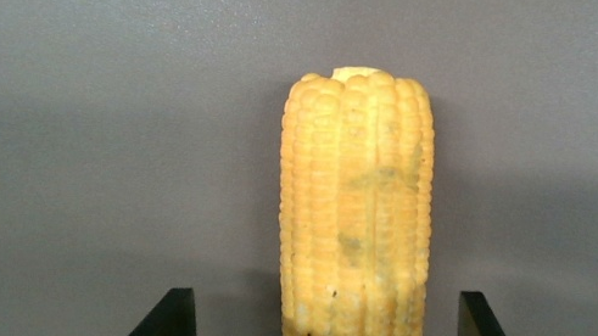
- State the gripper-frame displacement from the fingertips to the corn at [357, 229]. Use cm. Count right and up and forward as positive.
= +0.9, +3.4, -2.2
